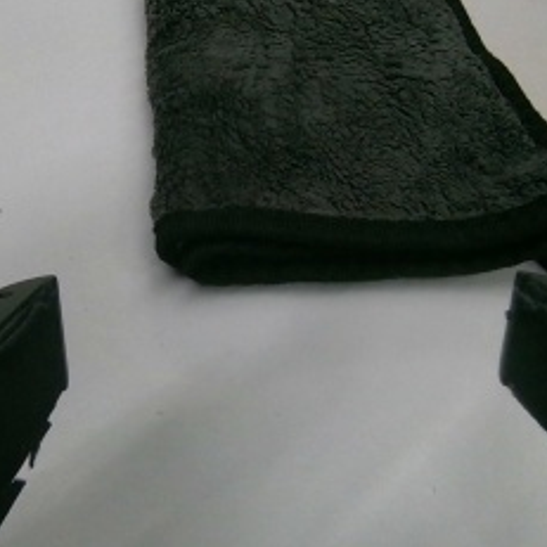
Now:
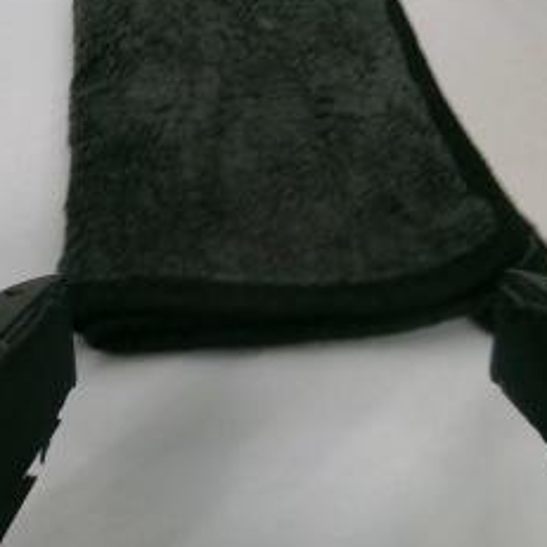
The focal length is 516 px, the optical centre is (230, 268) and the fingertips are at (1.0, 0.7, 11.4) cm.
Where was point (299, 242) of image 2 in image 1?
[383, 185]
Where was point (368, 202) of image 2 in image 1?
[443, 153]
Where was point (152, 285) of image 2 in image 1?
[251, 214]
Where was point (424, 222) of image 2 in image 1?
[498, 172]
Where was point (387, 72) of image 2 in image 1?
[448, 43]
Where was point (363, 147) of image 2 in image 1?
[434, 106]
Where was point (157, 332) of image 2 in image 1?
[253, 262]
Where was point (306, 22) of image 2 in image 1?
out of view
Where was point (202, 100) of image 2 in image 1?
[277, 61]
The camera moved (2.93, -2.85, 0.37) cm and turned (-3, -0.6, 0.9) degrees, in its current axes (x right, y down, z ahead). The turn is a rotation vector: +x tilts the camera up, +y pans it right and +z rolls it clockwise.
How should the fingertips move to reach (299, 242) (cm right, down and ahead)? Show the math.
Same point in image 1: (383, 185)
Lens distortion: small
Without the rotation = (383, 185) rotated by (3, 0.6, -0.9) degrees = (389, 154)
Parallax in x = 389 − 299 = 90 px
Pixels from centre = 389 − 230 = 159 px
Depth = (focal length × move right − pixels from centre × move ahead) / parallax = (516 × 2.93 − 159 × 0.37) / 90 = (1511.88 − 58.83) / 90 = 1453.05 / 90 = 16.1 cm
Right of the camera = (x − centre x) × depth / focal length = (299 − 230) × 16.1 / 516 = 2.2 cm
Down from the camera = (y − centre y) × depth / focal length = (242 − 268) × 16.1 / 516 = -0.8 cm
Offset = (right, down, depth) − fingertips = (2.2, -0.8, 16.1) − (1.0, 0.7, 11.4) = (1.2, -1.5, 4.7) cm
If I closed now, would that point be between the fingertips? no
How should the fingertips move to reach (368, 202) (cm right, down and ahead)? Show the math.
Same point in image 1: (443, 153)
Lens distortion: small
Without the rotation = (443, 153) rotated by (3, 0.6, -0.9) degrees = (450, 120)
Parallax in x = 450 − 368 = 82 px
Pixels from centre = 450 − 230 = 220 px
Depth = (focal length × move right − pixels from centre × move ahead) / parallax = (516 × 2.93 − 220 × 0.37) / 82 = (1511.88 − 81.4) / 82 = 1430.48 / 82 = 17.4 cm
Right of the camera = (x − centre x) × depth / focal length = (368 − 230) × 17.4 / 516 = 4.7 cm
Down from the camera = (y − centre y) × depth / focal length = (202 − 268) × 17.4 / 516 = -2.2 cm
Offset = (right, down, depth) − fingertips = (4.7, -2.2, 17.4) − (1.0, 0.7, 11.4) = (3.7, -2.9, 6.0) cm
If I closed now, would that point be between the fingertips? no
